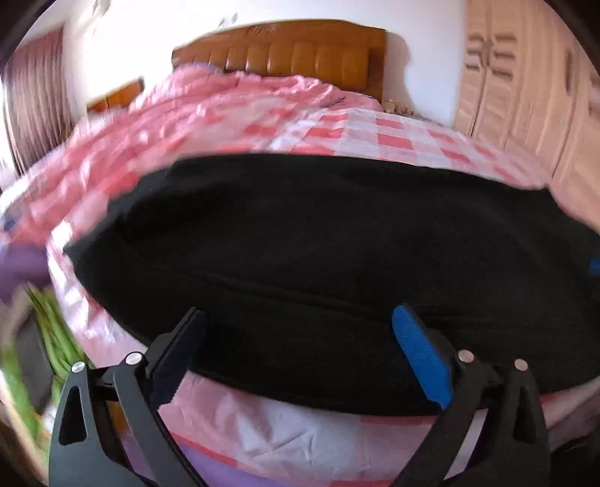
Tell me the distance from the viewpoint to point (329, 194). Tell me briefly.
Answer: About 174 mm from the camera.
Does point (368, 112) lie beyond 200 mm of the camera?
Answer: yes
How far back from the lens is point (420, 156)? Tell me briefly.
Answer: 278 mm from the camera.
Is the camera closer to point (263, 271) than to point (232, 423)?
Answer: no
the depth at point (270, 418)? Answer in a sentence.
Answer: It's about 88 mm away.
